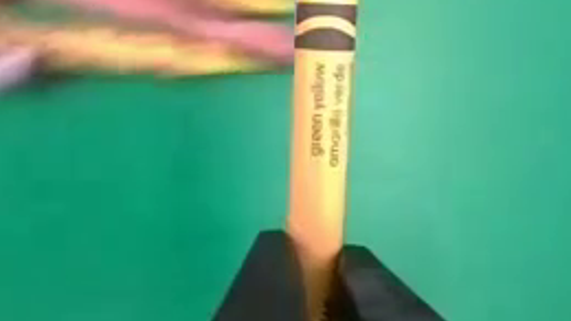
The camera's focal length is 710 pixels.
The yellow-orange wax crayon located at (321, 135) lies at roughly 10.1 cm from the camera.
The point at (552, 207) lies at roughly 19.6 cm from the camera.
The point at (124, 165) lies at roughly 17.8 cm from the camera.
The point at (159, 113) lies at roughly 18.0 cm from the camera.
